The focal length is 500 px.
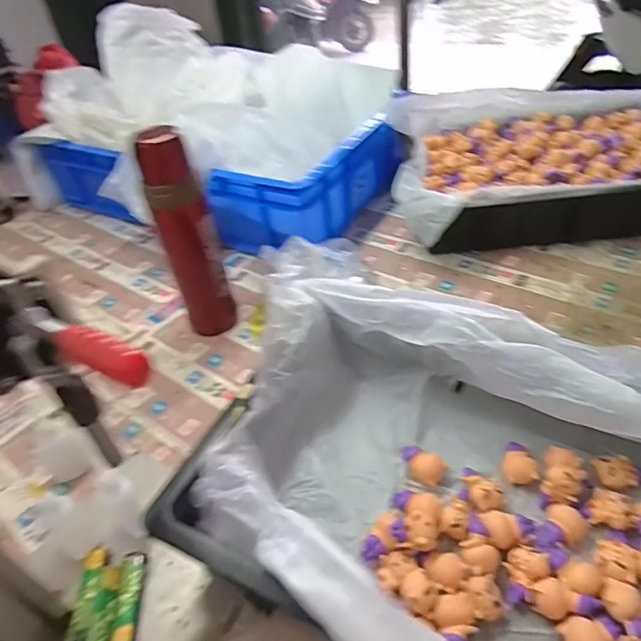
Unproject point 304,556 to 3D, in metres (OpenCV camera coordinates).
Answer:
(-0.011, 0.160, 0.339)

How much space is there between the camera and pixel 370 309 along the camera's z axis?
1.676ft

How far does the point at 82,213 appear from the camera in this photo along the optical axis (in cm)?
102.6

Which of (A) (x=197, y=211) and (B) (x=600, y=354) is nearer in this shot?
(B) (x=600, y=354)

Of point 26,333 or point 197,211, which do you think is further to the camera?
point 197,211

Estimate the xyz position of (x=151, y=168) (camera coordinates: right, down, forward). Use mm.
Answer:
(-192, -172, 563)

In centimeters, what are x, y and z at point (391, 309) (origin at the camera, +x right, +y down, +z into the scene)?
(7.1, -1.1, 49.9)

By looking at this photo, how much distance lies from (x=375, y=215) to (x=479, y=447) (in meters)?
0.486

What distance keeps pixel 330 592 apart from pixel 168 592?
0.195 m

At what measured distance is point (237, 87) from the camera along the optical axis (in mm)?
869

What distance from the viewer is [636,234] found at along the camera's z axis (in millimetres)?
722

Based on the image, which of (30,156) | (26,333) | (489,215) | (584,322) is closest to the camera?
(26,333)

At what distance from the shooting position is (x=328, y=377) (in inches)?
21.98

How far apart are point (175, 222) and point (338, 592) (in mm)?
422

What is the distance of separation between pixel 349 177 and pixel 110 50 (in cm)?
53.2

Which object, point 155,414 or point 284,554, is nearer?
point 284,554

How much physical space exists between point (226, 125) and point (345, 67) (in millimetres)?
246

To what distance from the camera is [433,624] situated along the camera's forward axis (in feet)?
1.234

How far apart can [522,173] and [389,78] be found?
1.110ft

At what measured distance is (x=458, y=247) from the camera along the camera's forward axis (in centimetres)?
76.2

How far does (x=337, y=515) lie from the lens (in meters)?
0.455

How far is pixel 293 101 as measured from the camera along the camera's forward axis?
894 millimetres

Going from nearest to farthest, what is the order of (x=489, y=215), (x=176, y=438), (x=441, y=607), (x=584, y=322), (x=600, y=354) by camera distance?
(x=441, y=607), (x=600, y=354), (x=176, y=438), (x=584, y=322), (x=489, y=215)
